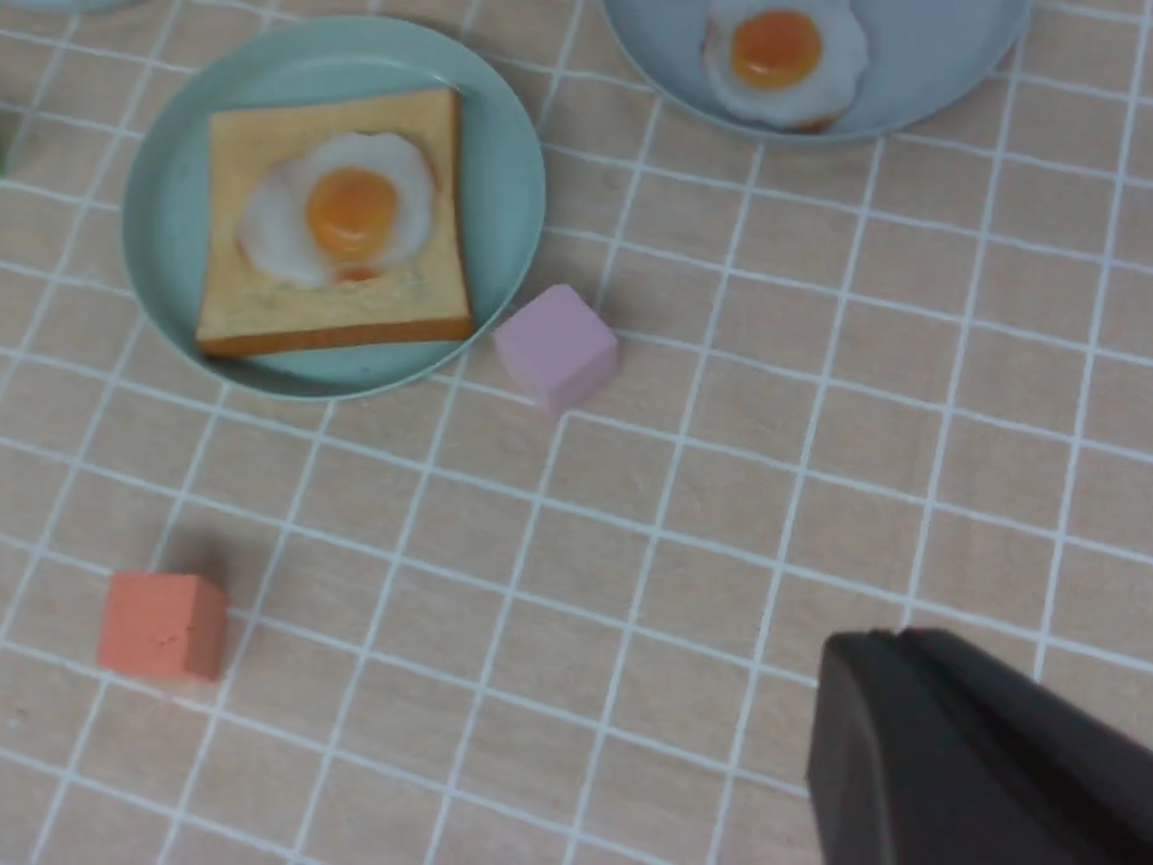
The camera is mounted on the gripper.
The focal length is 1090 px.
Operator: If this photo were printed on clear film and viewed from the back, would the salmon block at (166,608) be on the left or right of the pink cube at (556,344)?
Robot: Right
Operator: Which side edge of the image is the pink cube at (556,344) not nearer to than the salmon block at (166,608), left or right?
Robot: Left
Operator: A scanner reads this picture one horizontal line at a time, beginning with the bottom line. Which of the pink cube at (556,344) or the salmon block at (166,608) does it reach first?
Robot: The salmon block
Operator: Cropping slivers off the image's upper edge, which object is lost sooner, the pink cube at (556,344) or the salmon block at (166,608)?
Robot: The pink cube
